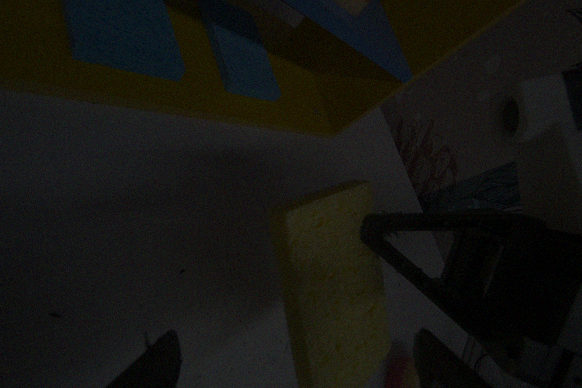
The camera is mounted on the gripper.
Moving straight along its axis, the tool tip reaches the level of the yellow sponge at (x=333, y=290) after 4 cm.
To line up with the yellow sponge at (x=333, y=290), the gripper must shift right.
